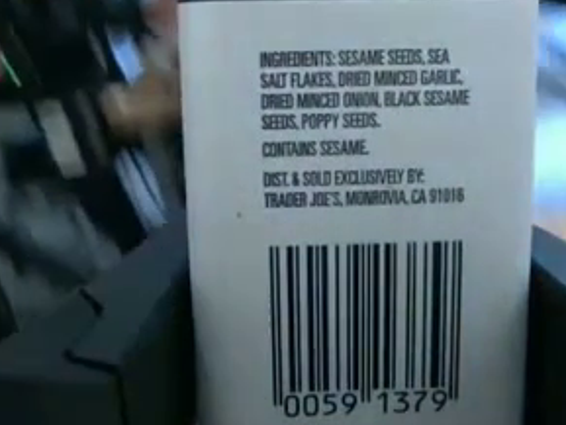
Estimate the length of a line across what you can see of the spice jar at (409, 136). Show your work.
Real size ≈ 4.0 cm
Endpoints: (185, 136), (531, 136)
Apparent size = 531 - 185 = 346 px
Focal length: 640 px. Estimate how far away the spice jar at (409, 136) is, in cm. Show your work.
Depth = focal length · real size / apparent size = 640 · 4.0 / 346 = 7.4 cm
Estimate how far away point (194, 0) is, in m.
0.073
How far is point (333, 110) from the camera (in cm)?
7.2
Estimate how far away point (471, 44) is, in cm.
7.3
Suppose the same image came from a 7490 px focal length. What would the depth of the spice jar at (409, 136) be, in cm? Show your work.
Depth = focal length · real size / apparent size = 7490 · 4.0 / 346 = 86.6 cm
